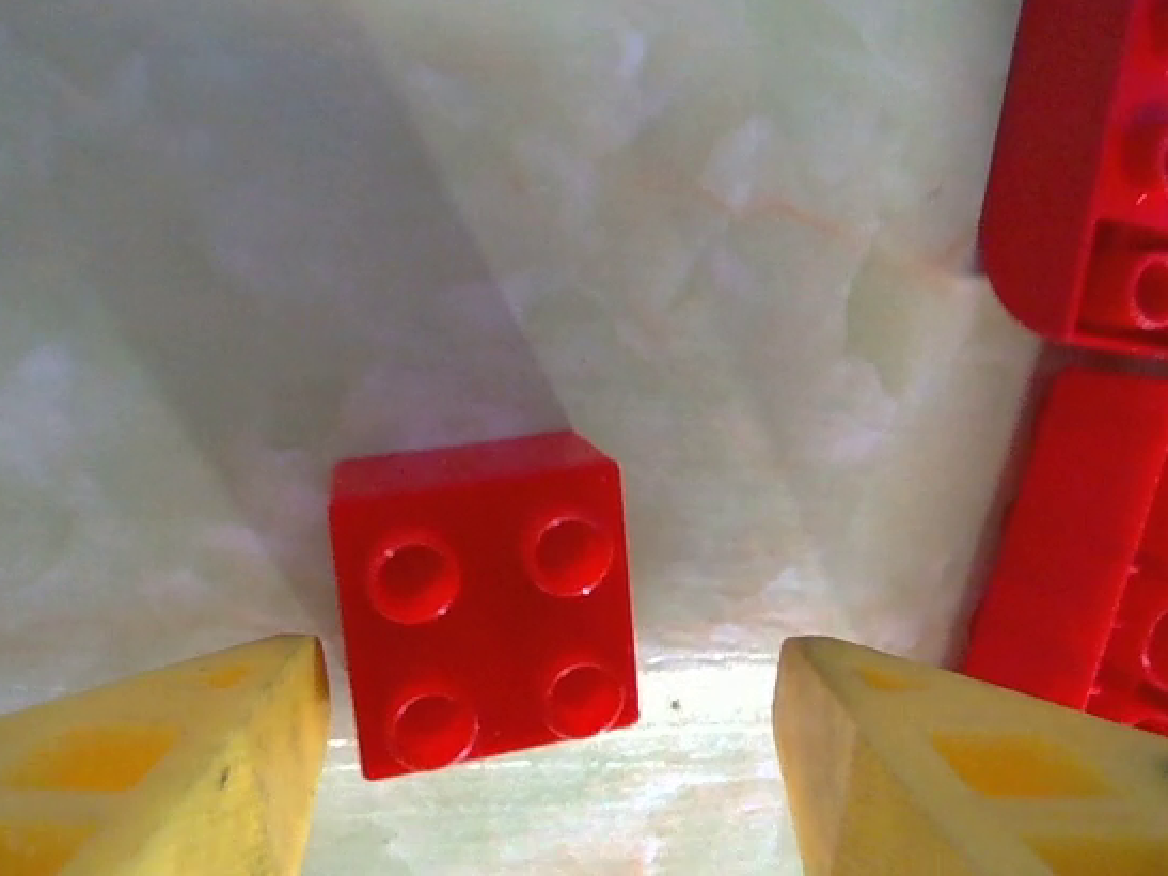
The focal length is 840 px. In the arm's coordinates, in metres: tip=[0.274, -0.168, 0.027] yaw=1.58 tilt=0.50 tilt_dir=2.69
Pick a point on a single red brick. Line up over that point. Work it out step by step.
Single red brick: at (481, 599)
Spot straight below the gripper: (549, 625)
Gap right in the picture: about -0.009 m
Gap up in the picture: about 0.005 m
Picture right, in the arm's axes = (cos(yaw), sin(yaw)) = (cos(1.58), sin(1.58)) = (-0.009, 1.000)
Picture up, in the arm's axes = (-sin(yaw), cos(yaw)) = (-1.000, -0.009)
Move = gap right * picture right + gap up * picture up = -0.009 * (-0.009, 1.000) + 0.005 * (-1.000, -0.009) = (-0.005, -0.009) m
New position = tip + move = (0.274, -0.168) + (-0.005, -0.009) = (0.269, -0.177) m
Distance to move = sqrt((-0.005)^2 + (-0.009)^2) = 0.010 m
Lined up to begin with (within 0.02 m)? 0.010 < 0.02, so yes
